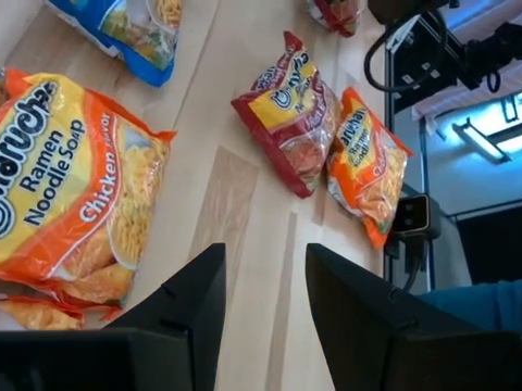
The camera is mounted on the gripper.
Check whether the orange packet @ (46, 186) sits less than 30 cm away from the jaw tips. yes
